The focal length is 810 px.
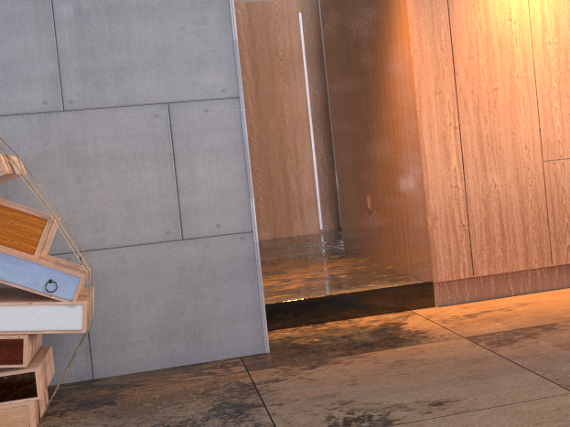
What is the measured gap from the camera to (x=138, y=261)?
4141mm

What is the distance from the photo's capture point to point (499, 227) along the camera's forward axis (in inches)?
195

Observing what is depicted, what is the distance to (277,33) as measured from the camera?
360 inches

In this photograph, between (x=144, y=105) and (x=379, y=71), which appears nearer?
(x=144, y=105)

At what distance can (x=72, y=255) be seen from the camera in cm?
409

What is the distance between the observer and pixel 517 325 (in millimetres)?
4212

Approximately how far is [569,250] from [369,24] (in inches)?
81.9

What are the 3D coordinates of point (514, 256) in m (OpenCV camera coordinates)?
(1.44, 0.27, 4.98)

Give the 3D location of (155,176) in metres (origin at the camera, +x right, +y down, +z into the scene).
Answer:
(-0.65, -0.19, 4.13)

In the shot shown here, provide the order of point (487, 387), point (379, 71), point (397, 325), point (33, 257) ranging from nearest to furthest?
point (487, 387), point (33, 257), point (397, 325), point (379, 71)

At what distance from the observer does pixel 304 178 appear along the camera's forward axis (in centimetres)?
925

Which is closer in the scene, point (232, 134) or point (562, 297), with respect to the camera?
point (232, 134)

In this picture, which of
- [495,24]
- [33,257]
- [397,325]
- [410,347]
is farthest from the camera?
[495,24]

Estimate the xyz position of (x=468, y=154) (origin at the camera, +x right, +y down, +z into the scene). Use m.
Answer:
(1.13, -0.37, 4.91)

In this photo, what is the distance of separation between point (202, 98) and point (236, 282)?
962mm

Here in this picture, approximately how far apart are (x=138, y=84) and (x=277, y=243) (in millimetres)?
4586

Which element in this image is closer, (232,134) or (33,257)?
(33,257)

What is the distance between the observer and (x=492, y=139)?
4.93 metres

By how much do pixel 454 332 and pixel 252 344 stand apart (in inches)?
41.6

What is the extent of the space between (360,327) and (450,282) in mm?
736

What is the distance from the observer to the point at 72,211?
408 centimetres

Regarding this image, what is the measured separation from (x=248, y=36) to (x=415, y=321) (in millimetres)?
5313

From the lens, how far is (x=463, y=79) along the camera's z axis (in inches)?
192
